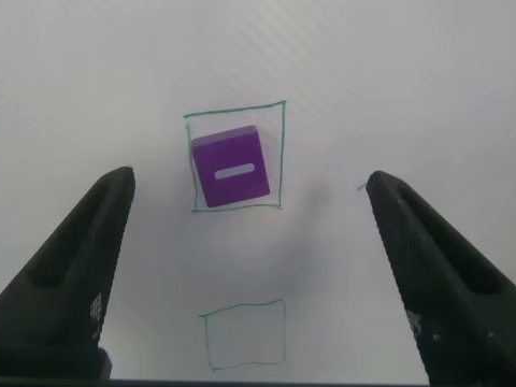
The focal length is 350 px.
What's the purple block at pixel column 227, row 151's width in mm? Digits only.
29

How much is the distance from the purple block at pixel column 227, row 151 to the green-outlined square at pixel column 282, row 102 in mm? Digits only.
35

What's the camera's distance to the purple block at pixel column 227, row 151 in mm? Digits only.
153

